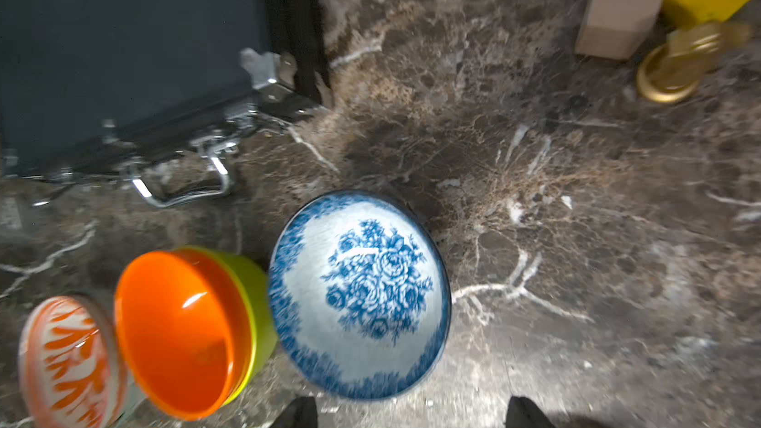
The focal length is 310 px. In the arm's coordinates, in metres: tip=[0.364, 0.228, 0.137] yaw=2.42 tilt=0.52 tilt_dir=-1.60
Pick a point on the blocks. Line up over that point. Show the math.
Blocks: at (621, 8)
Going straight down, the gripper lands at: (471, 299)
Gap right in the picture ≈ 0.074 m
Gap up in the picture ≈ 0.149 m
Picture right, in the arm's axes = (cos(yaw), sin(yaw)) = (cos(2.42), sin(2.42)) = (-0.751, 0.661)
Picture up, in the arm's axes = (-sin(yaw), cos(yaw)) = (-0.661, -0.751)
Move = gap right · picture right + gap up · picture up = 0.074 · (-0.751, 0.661) + 0.149 · (-0.661, -0.751) = (-0.154, -0.063) m
New position = tip + move = (0.364, 0.228) + (-0.154, -0.063) = (0.210, 0.165) m
Length of the move = √((-0.154)² + (-0.063)²) = 0.166 m
Lined up already (within 0.02 m)? 0.166 ≥ 0.02, so no
